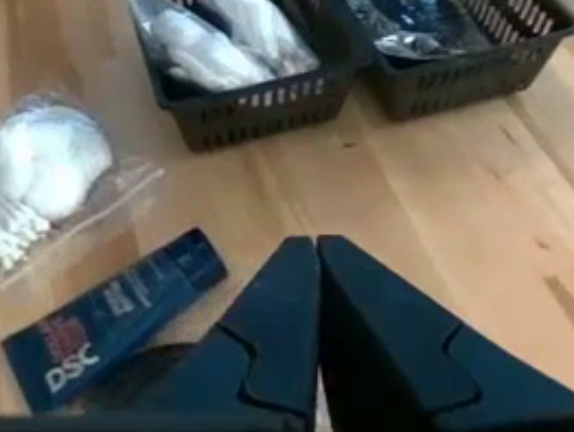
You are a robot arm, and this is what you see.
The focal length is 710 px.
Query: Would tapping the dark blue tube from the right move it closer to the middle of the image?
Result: no
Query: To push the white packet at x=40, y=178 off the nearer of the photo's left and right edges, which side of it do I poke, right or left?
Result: right
